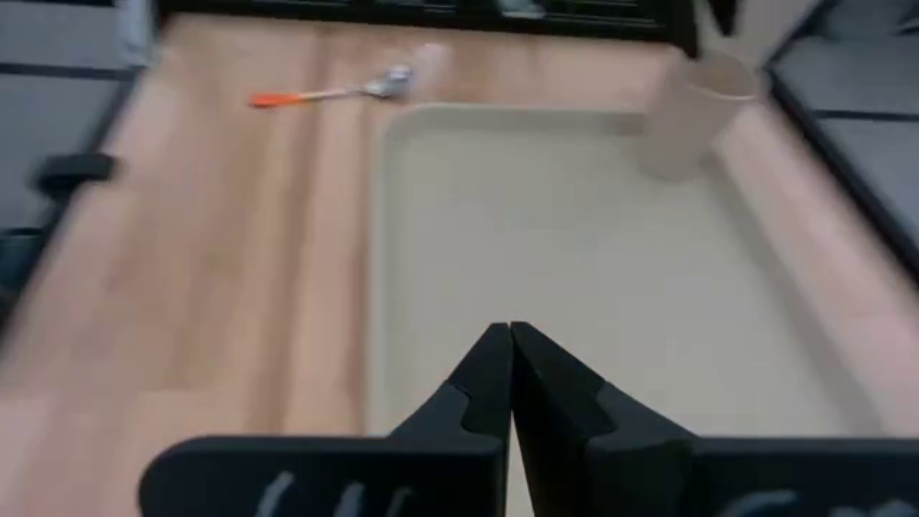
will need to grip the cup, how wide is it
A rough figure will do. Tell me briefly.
Something like 6 cm.
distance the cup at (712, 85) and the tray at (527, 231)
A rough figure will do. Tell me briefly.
approx 21 cm
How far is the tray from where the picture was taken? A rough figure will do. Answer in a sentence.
The tray sits about 39 cm away.
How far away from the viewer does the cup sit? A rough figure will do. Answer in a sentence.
The depth is 41 cm.
